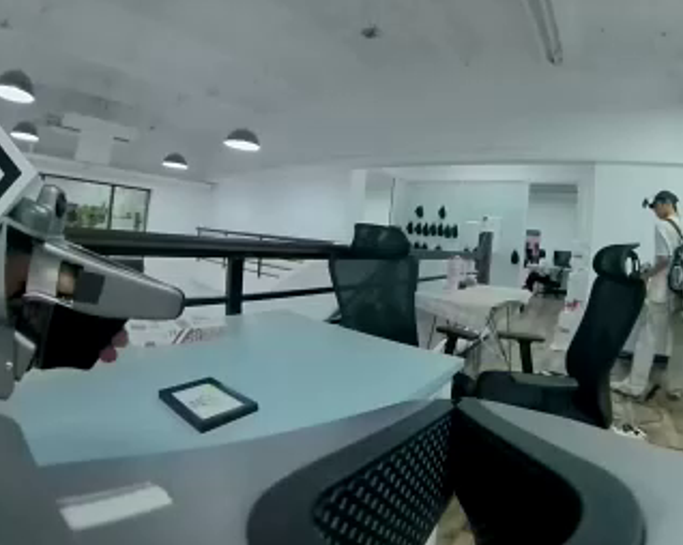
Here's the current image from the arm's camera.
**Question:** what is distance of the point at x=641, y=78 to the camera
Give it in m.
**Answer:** 2.176 m.

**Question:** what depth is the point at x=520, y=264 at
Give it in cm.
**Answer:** 503.9 cm.

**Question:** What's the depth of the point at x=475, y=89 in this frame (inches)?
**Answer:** 140.7 in.

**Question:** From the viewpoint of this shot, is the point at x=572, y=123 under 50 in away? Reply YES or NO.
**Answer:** NO.

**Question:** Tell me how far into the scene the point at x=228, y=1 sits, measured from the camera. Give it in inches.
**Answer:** 125.1 in.

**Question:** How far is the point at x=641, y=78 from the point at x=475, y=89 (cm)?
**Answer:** 208.4 cm.

